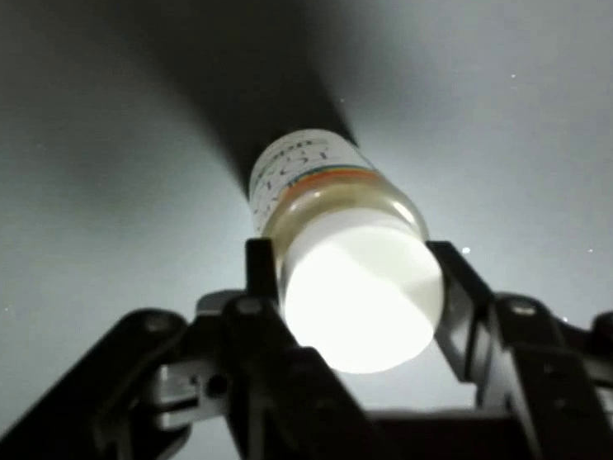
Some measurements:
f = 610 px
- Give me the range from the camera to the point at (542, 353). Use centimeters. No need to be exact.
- 11cm
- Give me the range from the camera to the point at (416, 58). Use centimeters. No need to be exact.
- 24cm
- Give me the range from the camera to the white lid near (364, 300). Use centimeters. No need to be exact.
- 15cm
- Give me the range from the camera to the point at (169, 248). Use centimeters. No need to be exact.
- 26cm
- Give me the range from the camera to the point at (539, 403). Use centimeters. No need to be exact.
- 9cm
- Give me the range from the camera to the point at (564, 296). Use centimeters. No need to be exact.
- 29cm
